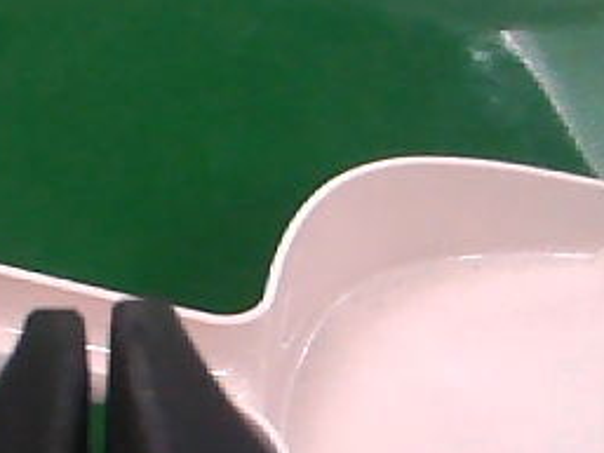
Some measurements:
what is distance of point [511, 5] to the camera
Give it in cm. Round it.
56 cm.
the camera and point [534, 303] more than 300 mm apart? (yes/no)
Yes.
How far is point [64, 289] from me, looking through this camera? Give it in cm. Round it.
31 cm or so.
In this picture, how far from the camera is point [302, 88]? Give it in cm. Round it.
About 50 cm from the camera.
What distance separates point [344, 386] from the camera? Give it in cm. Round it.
39 cm or so.
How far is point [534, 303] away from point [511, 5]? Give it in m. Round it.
They're about 0.18 m apart.
